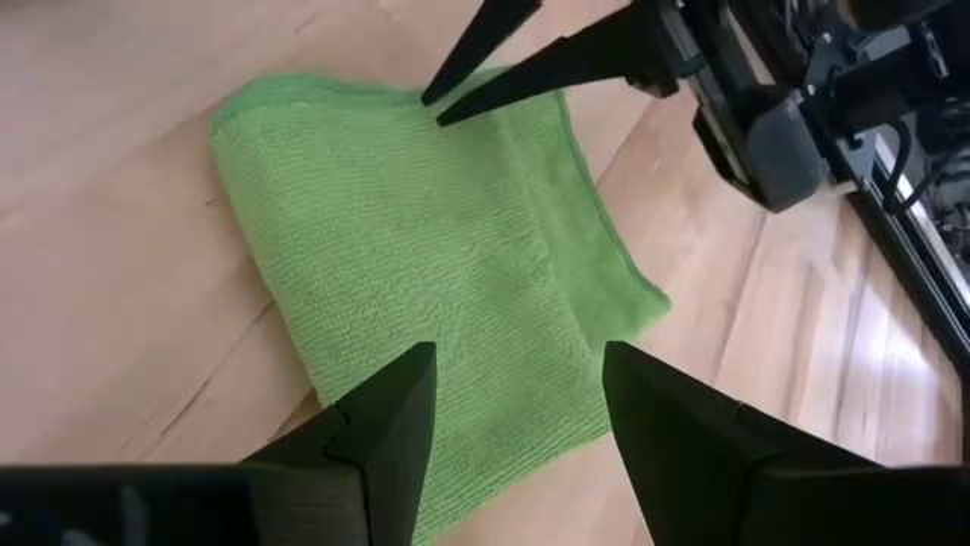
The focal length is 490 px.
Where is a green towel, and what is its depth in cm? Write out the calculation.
Location: (429, 232)
Edges: (358, 85), (550, 458)
Apparent span = sqrt((550 - 358)^2 + (458 - 85)^2) = 420 px
True span: about 15.4 cm
Distance from the camera = focal length * true span / apparent span = 490 * 15.4 / 420 = 18.0 cm
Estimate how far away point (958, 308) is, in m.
0.562
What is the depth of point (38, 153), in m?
0.137
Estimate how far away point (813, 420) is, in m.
0.357
